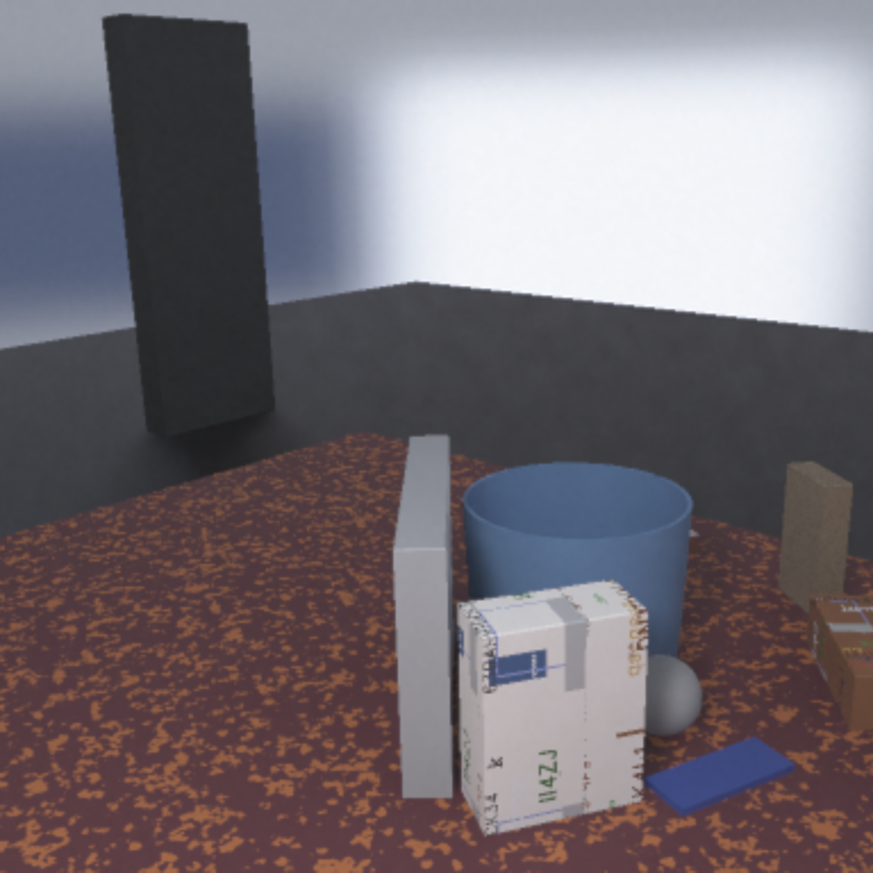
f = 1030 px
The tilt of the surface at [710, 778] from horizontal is 0 deg.
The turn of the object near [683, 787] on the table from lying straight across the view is 27 deg.
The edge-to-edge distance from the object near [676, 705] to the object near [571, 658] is 0.8 inches.
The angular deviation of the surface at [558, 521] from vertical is 3 deg.
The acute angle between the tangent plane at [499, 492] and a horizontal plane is 88 deg.
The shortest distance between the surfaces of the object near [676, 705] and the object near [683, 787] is 0.7 inches.
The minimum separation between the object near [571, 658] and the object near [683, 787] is 0.3 inches.
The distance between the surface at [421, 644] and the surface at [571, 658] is 2.6 inches.
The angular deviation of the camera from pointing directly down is 74 deg.
